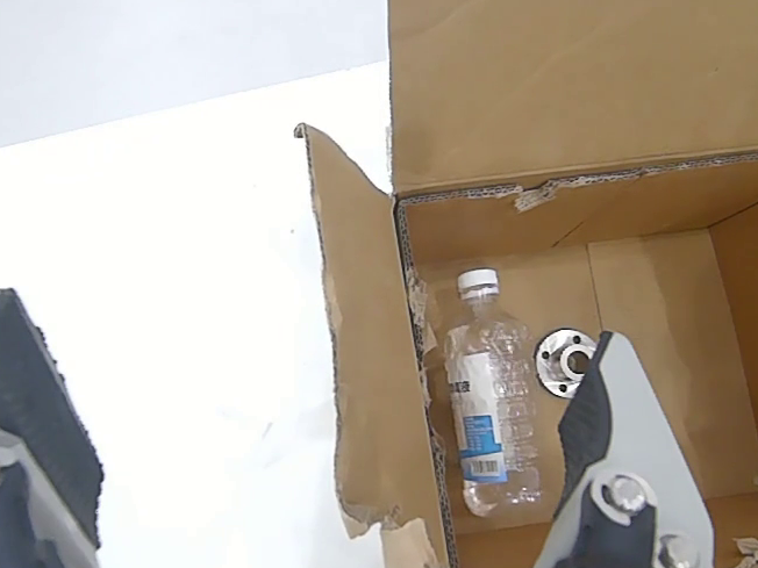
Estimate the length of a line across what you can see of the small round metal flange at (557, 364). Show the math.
True size ~ 5.7 cm
Opposite edges: (547, 391), (573, 328)
Size in the image = sqrt((573 - 547)**2 + (391 - 328)**2) = 68 px
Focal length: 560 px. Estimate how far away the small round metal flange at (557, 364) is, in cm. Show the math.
Depth = focal length * true size / size in the image = 560 * 5.7 / 68 = 46.9 cm
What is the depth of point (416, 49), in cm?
26.7
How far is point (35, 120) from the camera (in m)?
1.19
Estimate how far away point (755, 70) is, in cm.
28.8
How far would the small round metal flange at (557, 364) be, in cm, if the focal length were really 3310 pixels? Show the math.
Depth = focal length * true size / size in the image = 3310 * 5.7 / 68 = 277.5 cm
